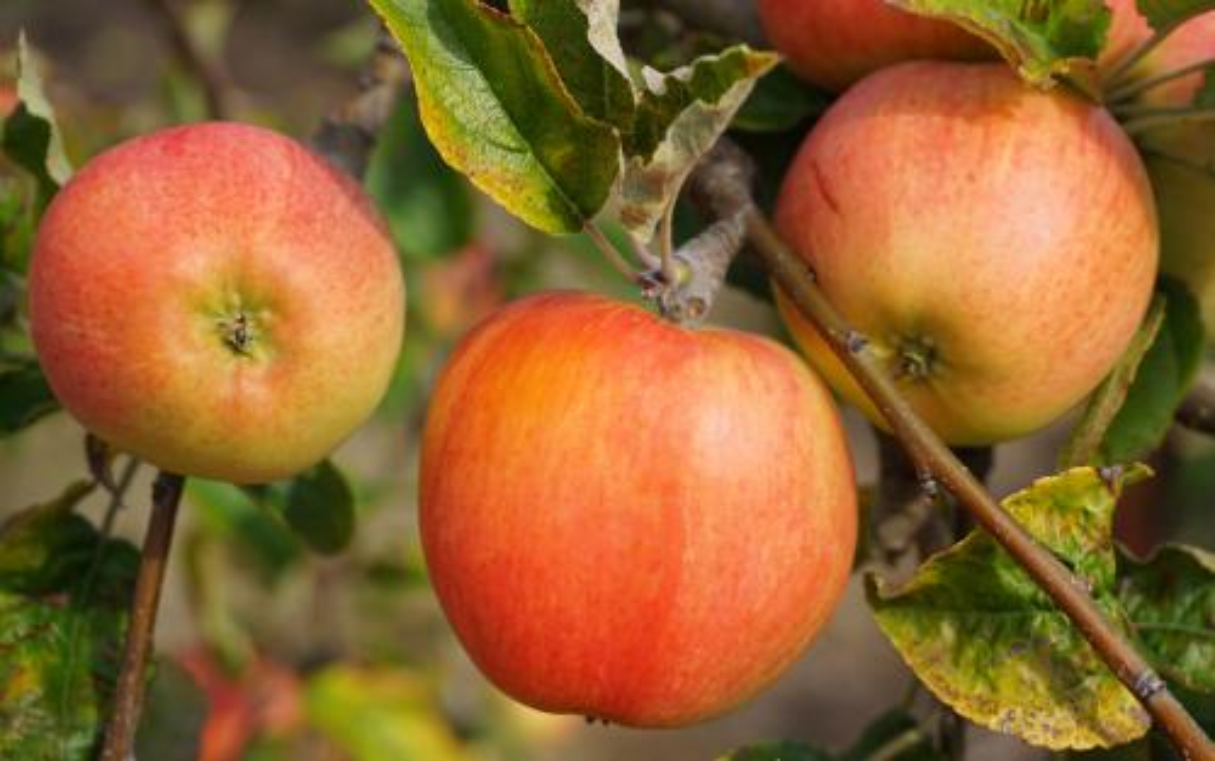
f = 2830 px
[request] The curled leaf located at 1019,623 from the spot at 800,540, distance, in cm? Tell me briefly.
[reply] Straight line: 4.5 cm.
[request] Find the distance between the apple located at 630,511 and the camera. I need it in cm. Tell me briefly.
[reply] It's 47.6 cm away.
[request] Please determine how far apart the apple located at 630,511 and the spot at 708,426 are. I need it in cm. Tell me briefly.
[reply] My estimate is 1.9 cm.
